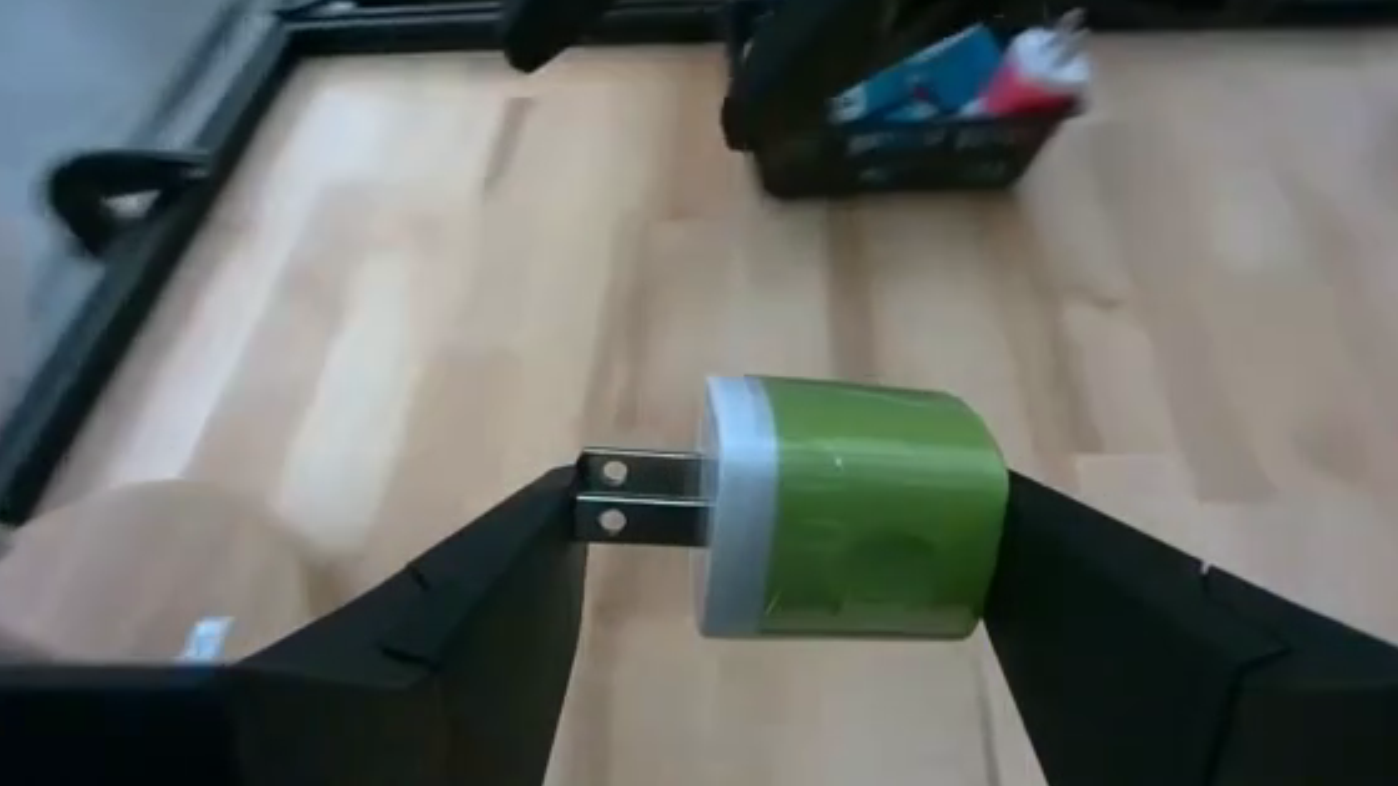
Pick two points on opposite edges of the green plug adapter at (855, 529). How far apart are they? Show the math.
Real span ~ 2.9 cm
Edge pixels: (853, 638), (858, 386)
Apparent span = sqrt((858 - 853)**2 + (638 - 386)**2) = 252 px
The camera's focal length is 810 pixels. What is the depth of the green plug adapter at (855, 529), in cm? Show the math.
Depth = focal length * real span / apparent span = 810 * 2.9 / 252 = 9.3 cm
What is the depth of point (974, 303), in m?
0.350
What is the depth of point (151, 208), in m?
0.401
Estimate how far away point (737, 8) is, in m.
0.405
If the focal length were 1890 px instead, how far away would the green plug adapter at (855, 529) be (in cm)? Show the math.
Depth = focal length * real span / apparent span = 1890 * 2.9 / 252 = 21.8 cm
